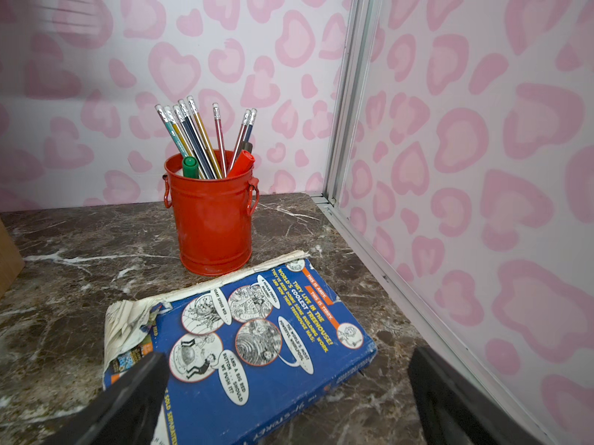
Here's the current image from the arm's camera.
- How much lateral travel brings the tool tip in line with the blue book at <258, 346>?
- Left by 2.5 centimetres.
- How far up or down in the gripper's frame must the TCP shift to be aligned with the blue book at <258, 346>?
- Down by 8.5 centimetres.
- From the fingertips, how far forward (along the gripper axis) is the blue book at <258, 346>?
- 7.6 centimetres.
